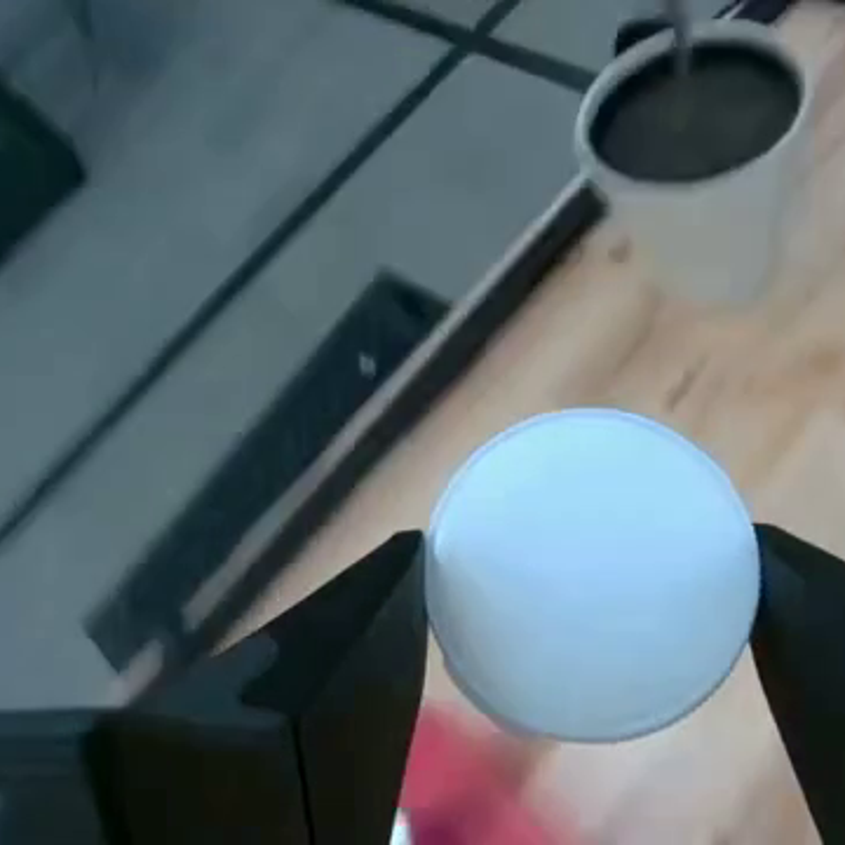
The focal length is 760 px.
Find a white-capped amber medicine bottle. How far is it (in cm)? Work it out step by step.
Pixel: (592, 576)
Endpoints: (592, 409), (592, 742)
Apparent size = 742 − 409 = 333 px
Actual size ≈ 4.4 cm
Distance = focal length × actual size ÷ apparent size = 760 × 4.4 ÷ 333 = 10.0 cm
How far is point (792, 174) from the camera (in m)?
0.455
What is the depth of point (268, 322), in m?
1.753
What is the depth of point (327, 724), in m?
0.066
